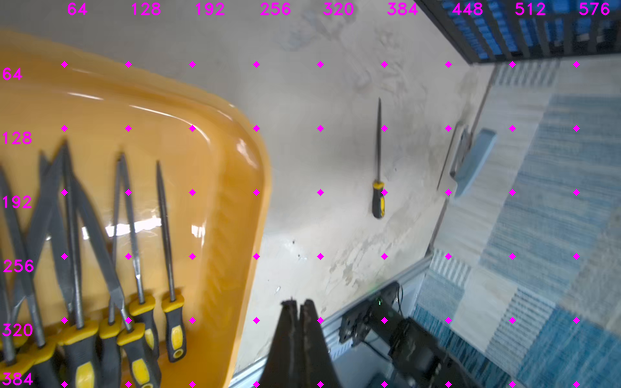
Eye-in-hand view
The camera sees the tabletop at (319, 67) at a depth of 21 cm.
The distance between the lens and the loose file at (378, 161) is 32 cm.
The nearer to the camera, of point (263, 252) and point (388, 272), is point (263, 252).
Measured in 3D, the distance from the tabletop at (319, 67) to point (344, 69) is 4 cm.
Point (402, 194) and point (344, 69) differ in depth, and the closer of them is point (344, 69).
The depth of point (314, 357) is 6 cm.
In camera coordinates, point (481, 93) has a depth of 48 cm.
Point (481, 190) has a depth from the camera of 58 cm.
